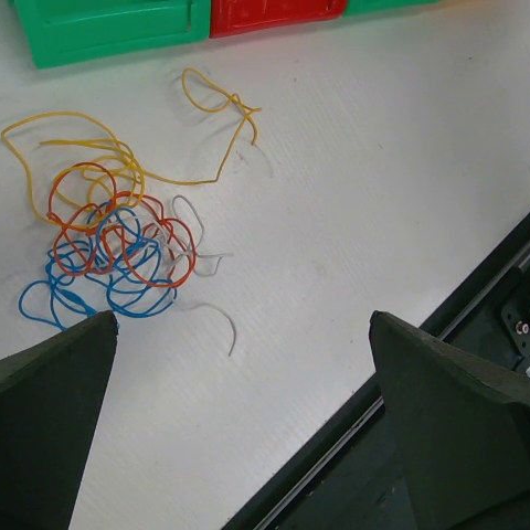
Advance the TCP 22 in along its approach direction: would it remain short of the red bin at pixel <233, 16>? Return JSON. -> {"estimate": false}
